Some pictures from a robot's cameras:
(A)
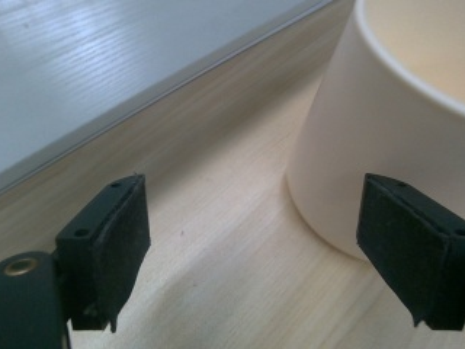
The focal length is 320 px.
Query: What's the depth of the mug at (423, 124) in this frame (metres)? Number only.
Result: 0.082
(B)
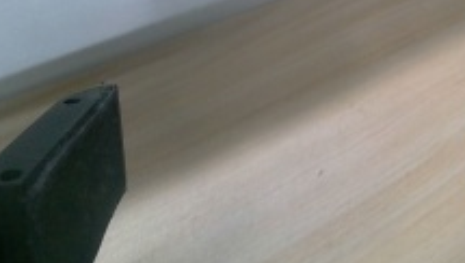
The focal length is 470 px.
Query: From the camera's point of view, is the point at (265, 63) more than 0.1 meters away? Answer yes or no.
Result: Yes.
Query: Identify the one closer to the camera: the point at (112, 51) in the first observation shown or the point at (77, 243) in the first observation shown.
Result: point at (77, 243) in the first observation shown
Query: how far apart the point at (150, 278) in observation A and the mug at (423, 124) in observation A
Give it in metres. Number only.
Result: 0.114
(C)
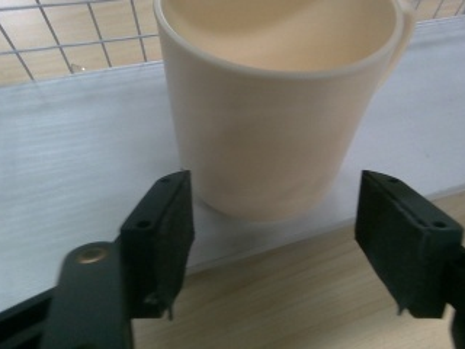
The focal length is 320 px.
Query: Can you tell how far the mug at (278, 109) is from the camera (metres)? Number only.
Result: 0.098
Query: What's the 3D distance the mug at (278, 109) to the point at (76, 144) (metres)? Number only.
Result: 0.136
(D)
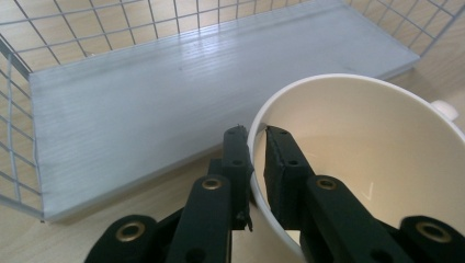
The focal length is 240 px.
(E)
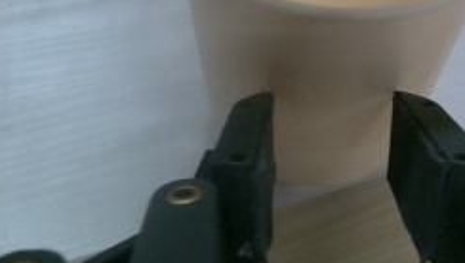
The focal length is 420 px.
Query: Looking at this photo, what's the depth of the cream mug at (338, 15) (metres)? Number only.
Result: 0.075
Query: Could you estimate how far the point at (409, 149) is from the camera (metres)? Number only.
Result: 0.085
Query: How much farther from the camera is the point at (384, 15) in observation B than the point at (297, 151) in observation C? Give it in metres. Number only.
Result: 0.084
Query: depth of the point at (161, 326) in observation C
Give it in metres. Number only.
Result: 0.146
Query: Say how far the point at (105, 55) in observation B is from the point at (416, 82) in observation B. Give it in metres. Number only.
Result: 0.121
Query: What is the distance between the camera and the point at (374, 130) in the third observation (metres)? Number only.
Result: 0.197
